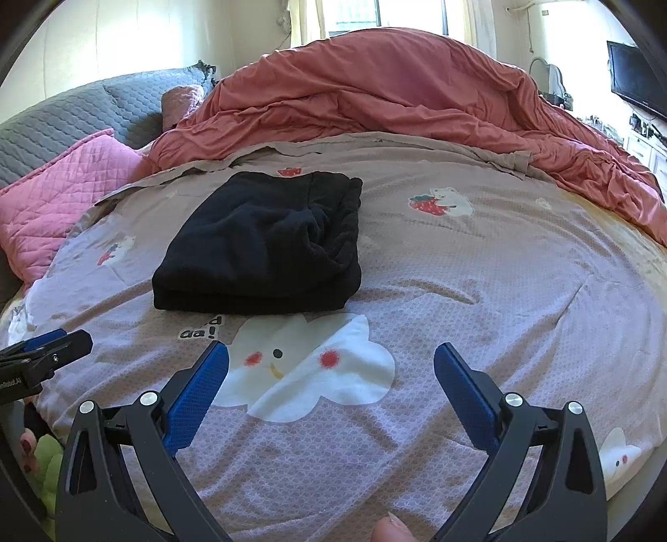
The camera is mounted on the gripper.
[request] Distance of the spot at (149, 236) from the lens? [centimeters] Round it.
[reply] 38
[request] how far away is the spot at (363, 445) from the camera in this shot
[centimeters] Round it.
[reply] 12
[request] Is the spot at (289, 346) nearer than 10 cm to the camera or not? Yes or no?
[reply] no
